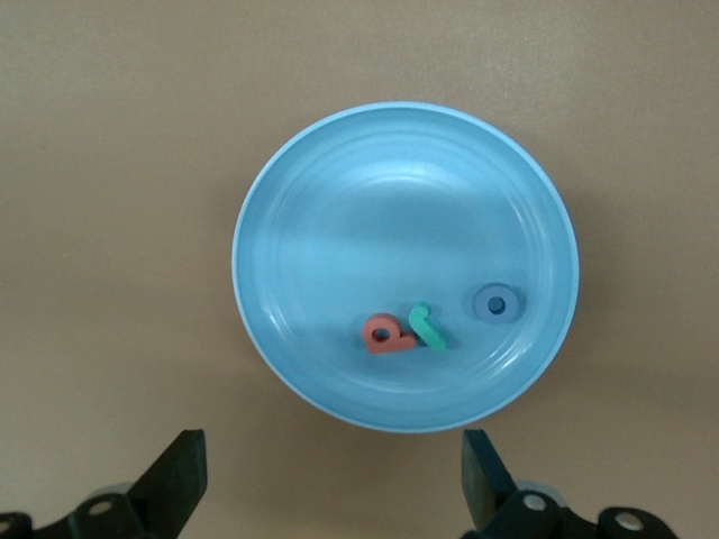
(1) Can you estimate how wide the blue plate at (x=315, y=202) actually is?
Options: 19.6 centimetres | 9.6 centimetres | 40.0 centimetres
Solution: 19.6 centimetres
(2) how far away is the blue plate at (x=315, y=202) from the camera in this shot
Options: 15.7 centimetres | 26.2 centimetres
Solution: 26.2 centimetres
